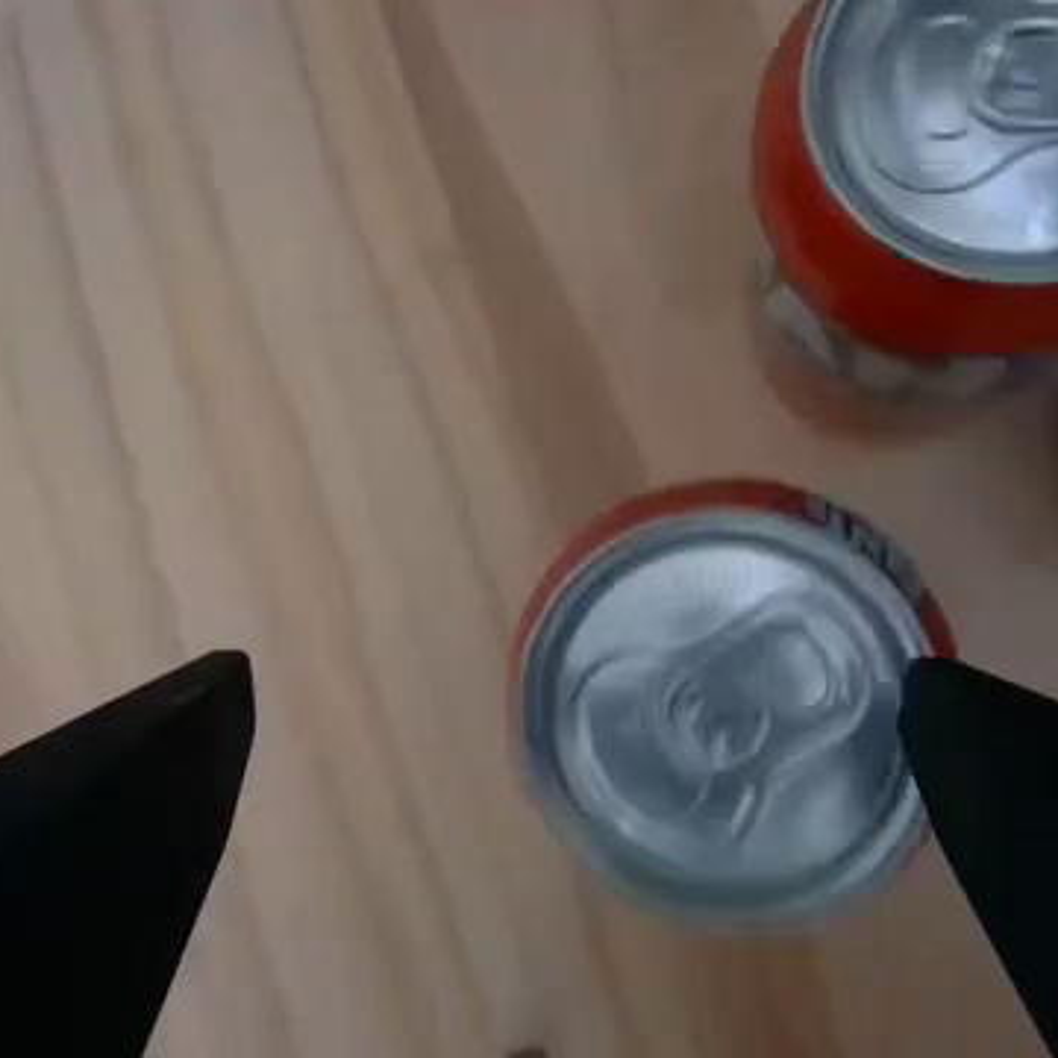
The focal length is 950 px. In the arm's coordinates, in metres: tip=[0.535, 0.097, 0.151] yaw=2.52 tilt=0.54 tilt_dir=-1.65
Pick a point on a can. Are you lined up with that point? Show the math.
Can: pixel (736, 618)
Going straight down, the gripper lands at: (619, 694)
Gap right in the picture ≈ 0.015 m
Gap up in the picture ≈ 0.010 m
Picture right, in the arm's axes = (cos(yaw), sin(yaw)) = (cos(2.52), sin(2.52)) = (-0.813, 0.582)
Picture up, in the arm's axes = (-sin(yaw), cos(yaw)) = (-0.582, -0.813)
Move = gap right * picture right + gap up * picture up = 0.015 * (-0.813, 0.582) + 0.010 * (-0.582, -0.813) = (-0.018, 0.001) m
Goal = tip + move = (0.535, 0.097) + (-0.018, 0.001) = (0.517, 0.098) m
Distance to move = sqrt((-0.018)^2 + 0.001^2) = 0.018 m
Lined up (within 0.02 m)? 0.018 < 0.02, so yes
